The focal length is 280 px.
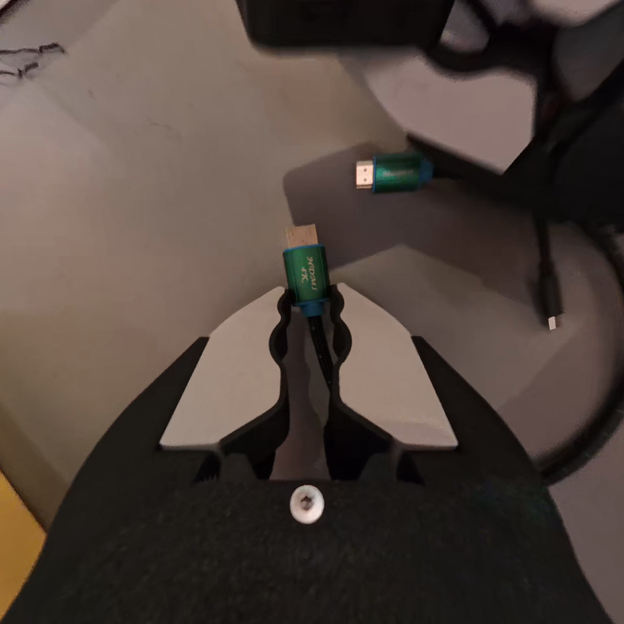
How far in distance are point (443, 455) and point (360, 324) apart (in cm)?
4.8

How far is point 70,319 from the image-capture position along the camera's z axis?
17.7cm

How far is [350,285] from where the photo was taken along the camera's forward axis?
0.163 metres

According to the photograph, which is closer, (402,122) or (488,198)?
(402,122)

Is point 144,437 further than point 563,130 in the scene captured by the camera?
No

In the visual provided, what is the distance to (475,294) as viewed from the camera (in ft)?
0.512

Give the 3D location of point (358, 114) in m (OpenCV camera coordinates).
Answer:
(0.029, -0.123, 0.172)

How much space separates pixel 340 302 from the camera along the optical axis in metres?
0.114

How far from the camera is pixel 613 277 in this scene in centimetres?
15.0

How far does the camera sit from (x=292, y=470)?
0.156 m

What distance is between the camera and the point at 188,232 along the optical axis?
0.576 ft

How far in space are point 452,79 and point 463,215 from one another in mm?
84

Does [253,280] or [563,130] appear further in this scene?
[253,280]

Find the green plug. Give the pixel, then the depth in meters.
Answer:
[396, 172], 0.150 meters

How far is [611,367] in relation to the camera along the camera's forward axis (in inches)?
5.74

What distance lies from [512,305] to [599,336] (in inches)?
1.78

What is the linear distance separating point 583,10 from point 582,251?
124 millimetres

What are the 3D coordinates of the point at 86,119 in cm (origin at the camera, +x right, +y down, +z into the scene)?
(-15.5, -13.2, 19.0)
